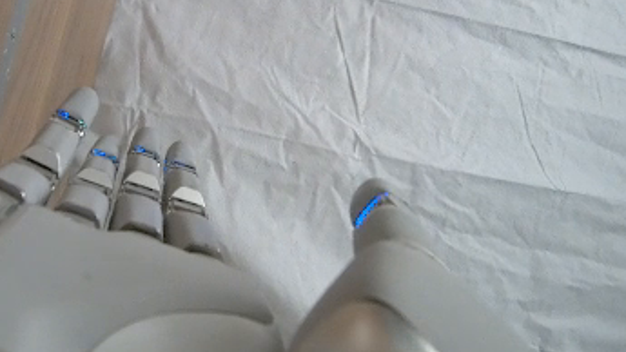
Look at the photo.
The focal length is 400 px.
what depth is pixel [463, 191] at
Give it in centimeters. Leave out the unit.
61.7
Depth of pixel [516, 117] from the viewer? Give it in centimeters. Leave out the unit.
64.6
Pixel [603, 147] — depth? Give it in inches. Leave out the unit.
27.5
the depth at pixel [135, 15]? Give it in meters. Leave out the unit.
0.461
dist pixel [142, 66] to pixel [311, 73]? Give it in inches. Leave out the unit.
8.7
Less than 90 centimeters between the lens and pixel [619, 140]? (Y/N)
Y
